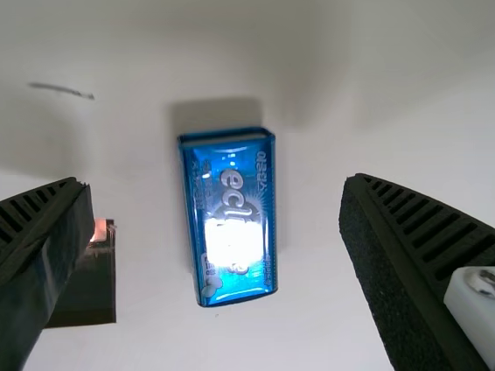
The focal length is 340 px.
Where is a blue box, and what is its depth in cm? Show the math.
Location: (230, 219)
Edge pixels: (188, 221), (274, 212)
Apparent size = sqrt((274 - 188)**2 + (221 - 212)**2) = 86 px
Real size ~ 3.8 cm
Depth = focal length * real size / apparent size = 340 * 3.8 / 86 = 15.0 cm
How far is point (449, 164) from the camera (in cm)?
18.3
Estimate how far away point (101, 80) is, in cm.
13.0
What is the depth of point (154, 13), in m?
0.126
